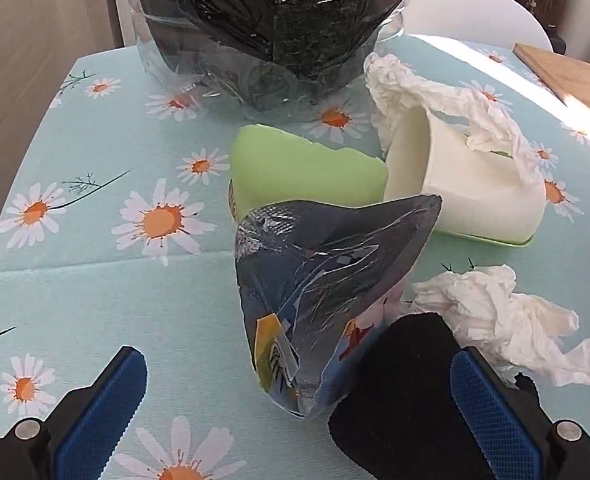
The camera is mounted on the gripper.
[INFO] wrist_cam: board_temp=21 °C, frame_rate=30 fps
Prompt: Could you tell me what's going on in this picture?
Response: Two blue gripper fingers reach over a pale blue, flower-patterned surface holding a shiny foil wrapper and other litter, with a clear container lined in black plastic behind.

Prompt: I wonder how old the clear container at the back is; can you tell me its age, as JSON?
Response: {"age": null, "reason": "The photo can't show how old the container is."}

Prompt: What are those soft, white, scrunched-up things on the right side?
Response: Crumpled tissues

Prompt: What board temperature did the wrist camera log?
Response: The log gives a board temperature of 21 °C.

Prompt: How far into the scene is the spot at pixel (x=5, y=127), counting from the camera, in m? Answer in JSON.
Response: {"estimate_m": 0.487}

